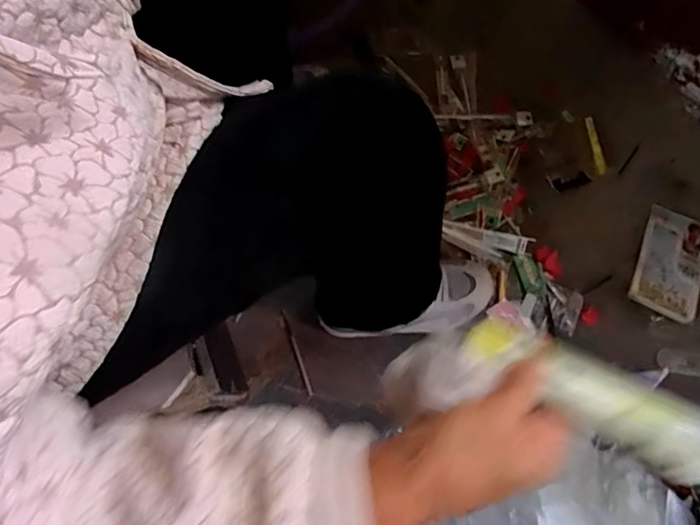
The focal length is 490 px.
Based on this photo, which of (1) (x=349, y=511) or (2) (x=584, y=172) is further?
(2) (x=584, y=172)

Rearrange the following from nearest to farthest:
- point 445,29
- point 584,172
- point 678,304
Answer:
point 678,304
point 584,172
point 445,29

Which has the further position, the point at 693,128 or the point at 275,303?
the point at 693,128

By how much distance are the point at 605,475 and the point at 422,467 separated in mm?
504

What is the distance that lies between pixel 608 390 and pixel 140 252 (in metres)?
0.292

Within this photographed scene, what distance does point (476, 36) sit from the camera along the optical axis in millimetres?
1001

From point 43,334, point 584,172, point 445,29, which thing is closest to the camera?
point 43,334

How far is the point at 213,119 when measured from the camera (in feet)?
1.102

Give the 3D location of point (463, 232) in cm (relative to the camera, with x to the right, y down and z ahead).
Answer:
(17.4, -4.7, 73.0)

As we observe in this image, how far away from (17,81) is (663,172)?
2.943 ft

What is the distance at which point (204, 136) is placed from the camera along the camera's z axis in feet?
1.084

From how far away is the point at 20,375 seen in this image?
0.566 feet

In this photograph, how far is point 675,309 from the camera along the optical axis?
69.1 centimetres

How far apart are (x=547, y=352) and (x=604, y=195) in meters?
0.536

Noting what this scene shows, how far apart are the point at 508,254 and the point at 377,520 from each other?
0.538 meters

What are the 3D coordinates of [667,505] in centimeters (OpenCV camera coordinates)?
(39.8, 30.2, 59.9)

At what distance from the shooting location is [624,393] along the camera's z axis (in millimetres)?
273

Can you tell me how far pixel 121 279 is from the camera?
12.56 inches

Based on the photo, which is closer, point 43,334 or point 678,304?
point 43,334

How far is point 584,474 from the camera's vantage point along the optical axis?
2.072 feet

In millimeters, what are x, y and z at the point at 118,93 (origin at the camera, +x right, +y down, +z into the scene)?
(-117, -87, 257)

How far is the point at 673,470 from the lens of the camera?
0.853 feet

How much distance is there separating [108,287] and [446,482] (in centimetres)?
22.9
